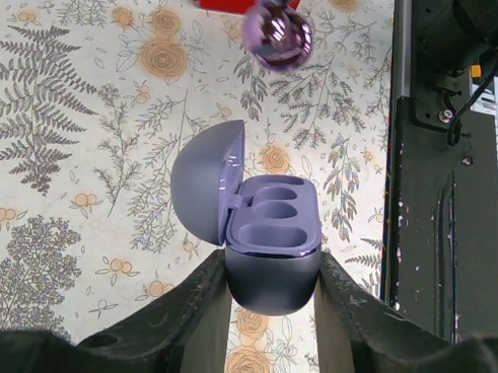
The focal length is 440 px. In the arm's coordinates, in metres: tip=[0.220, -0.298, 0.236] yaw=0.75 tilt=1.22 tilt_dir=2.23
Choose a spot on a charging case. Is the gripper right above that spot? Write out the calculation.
Charging case: pixel (272, 246)
Where the gripper would land: (271, 261)
Error right in the image ≈ -0.006 m
Error up in the image ≈ -0.002 m
Image right, in the arm's axes = (cos(yaw), sin(yaw)) = (cos(0.75), sin(0.75)) = (0.732, 0.682)
Image up, in the arm's axes = (-sin(yaw), cos(yaw)) = (-0.682, 0.732)
Move = error right × image right + error up × image up = -0.006 × (0.732, 0.682) + (-0.002) × (-0.682, 0.732) = (-0.003, -0.006) m
New position = tip + move = (0.220, -0.298) + (-0.003, -0.006) = (0.217, -0.304) m
Length of the move = √((-0.003)² + (-0.006)²) = 0.007 m
Lined up (within 0.02 m)? 0.007 < 0.02, so yes
